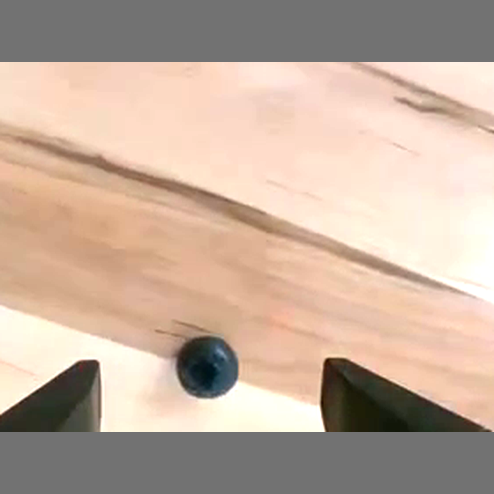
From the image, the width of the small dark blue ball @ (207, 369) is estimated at 15 millimeters.
